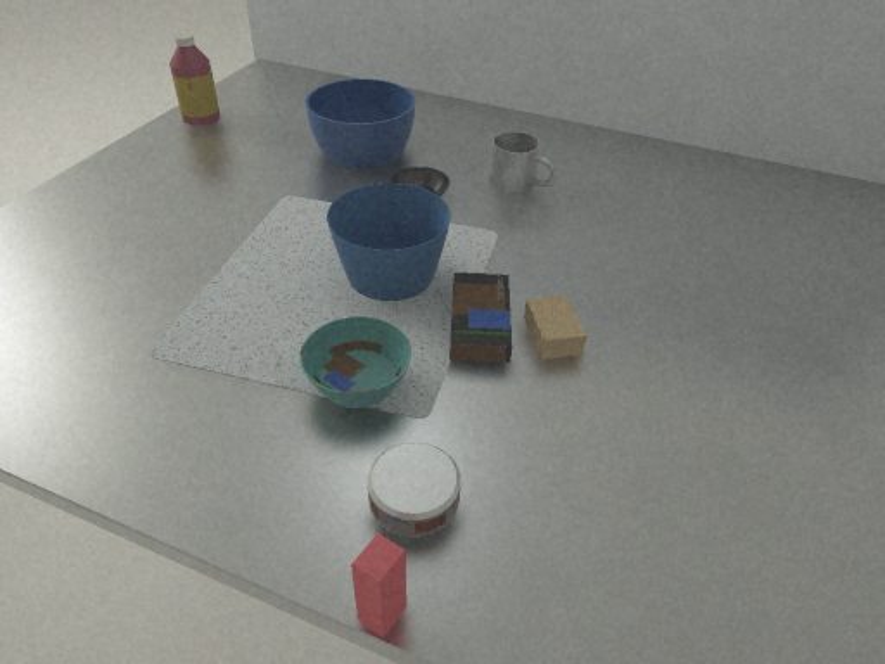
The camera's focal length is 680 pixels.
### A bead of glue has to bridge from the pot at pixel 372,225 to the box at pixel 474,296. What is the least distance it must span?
2 centimetres

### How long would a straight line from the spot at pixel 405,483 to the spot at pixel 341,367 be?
19 centimetres

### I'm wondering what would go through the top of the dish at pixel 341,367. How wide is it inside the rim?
11 centimetres

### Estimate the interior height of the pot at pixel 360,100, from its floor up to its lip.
8 centimetres

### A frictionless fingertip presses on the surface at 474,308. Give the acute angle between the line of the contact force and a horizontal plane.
90°

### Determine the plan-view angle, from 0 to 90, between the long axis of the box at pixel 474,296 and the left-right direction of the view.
87°

